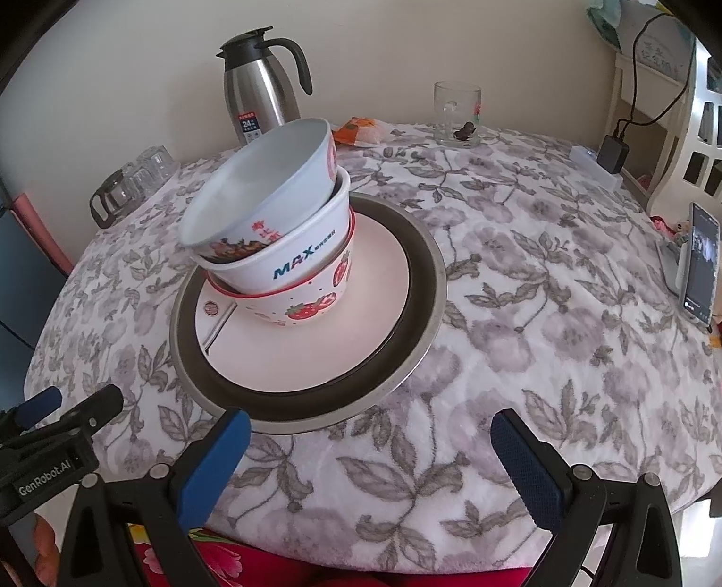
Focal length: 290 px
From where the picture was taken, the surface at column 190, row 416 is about 0.223 m away.
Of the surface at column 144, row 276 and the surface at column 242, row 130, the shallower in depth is the surface at column 144, row 276.
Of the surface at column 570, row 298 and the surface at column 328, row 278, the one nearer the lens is the surface at column 328, row 278.
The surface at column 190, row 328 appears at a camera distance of 0.209 m.
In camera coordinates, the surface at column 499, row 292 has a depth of 0.259 m.
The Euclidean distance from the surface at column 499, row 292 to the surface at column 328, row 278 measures 0.174 m.
